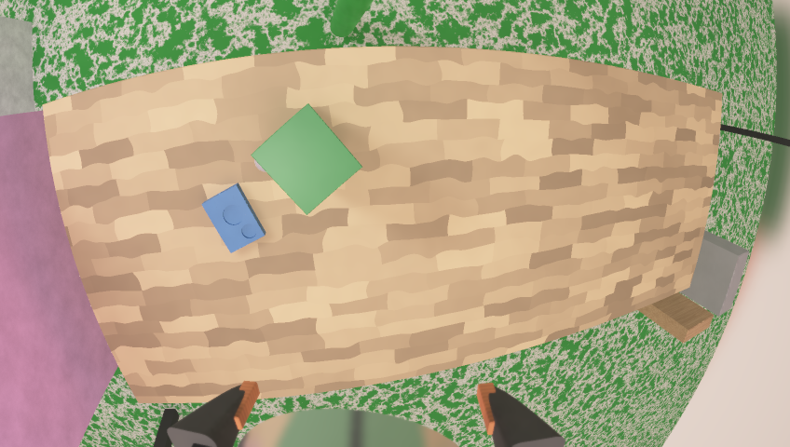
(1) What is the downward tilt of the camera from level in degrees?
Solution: 67 degrees.
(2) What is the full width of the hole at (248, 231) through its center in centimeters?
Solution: 2.6 cm.
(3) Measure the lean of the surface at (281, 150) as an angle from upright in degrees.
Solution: 90 degrees.
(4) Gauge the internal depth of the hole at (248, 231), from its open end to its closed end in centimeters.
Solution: 0.5 cm.
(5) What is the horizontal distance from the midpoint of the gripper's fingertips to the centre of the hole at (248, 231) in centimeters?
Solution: 15.0 cm.
